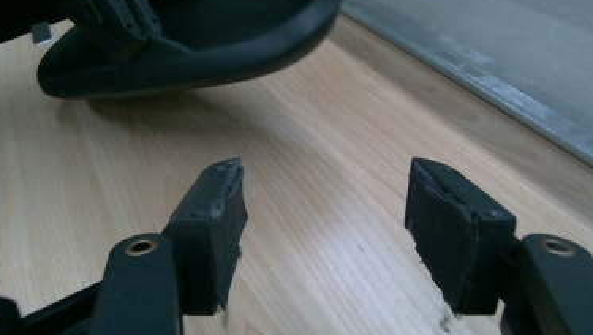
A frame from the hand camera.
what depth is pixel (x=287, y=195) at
24.2 cm
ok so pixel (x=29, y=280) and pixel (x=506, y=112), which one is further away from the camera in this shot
Pixel (x=506, y=112)
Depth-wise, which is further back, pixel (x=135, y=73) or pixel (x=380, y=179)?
Pixel (x=380, y=179)
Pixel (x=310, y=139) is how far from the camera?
27.1 cm
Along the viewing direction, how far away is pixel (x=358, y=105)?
28.8 cm
